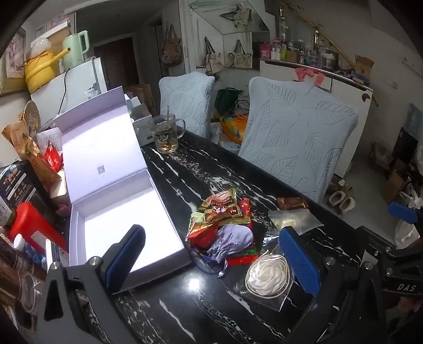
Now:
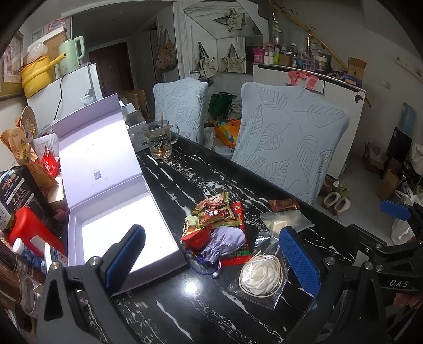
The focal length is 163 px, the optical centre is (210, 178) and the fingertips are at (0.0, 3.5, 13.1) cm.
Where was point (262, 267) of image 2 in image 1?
[269, 267]
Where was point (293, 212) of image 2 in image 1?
[301, 211]
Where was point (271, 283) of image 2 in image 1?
[278, 284]
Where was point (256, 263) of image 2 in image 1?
[264, 263]
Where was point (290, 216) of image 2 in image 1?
[299, 215]
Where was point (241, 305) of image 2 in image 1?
[247, 306]
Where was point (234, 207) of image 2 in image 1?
[241, 204]
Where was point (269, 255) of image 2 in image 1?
[277, 255]
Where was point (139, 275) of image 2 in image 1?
[141, 274]
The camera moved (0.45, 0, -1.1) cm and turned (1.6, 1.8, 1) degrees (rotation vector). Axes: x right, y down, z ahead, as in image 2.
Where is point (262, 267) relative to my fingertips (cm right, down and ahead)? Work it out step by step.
Match in image 1: (269, 267)
Lens distortion: too large to triangulate
Estimated depth ≈ 22.4 cm
Right of the camera ≈ 8.3 cm
Down from the camera ≈ 14.2 cm
Offset = (right, down, depth) − fingertips = (8.3, 14.2, 22.4) − (0.0, 3.5, 13.1) = (8.3, 10.7, 9.3) cm
Between the fingers? no
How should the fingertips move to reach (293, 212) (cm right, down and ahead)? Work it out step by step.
Match in image 1: (301, 211)
Lens distortion: too large to triangulate
Estimated depth ≈ 29.6 cm
Right of the camera ≈ 16.8 cm
Down from the camera ≈ 6.9 cm
Offset = (right, down, depth) − fingertips = (16.8, 6.9, 29.6) − (0.0, 3.5, 13.1) = (16.8, 3.4, 16.5) cm
Between the fingers? no
